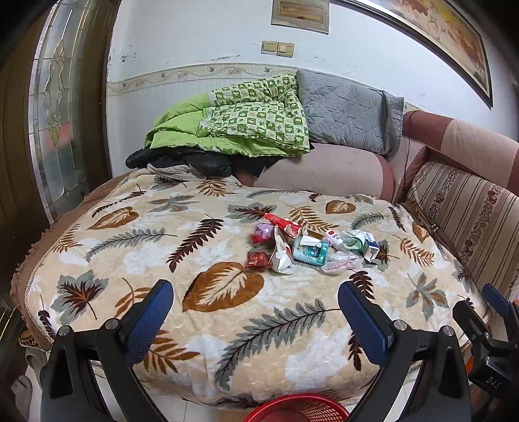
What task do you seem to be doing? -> Probably clearing wrappers off the bed
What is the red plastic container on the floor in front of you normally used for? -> It is normally used for holding or collecting small items.
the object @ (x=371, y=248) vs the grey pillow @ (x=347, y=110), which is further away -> the grey pillow
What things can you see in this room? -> I can see a leaf-patterned cover, a pile of crumpled packets, folded green and grey bedding, a striped cushion, framed pictures, a light switch, a patterned glass panel and a red container.
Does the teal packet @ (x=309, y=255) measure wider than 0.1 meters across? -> no
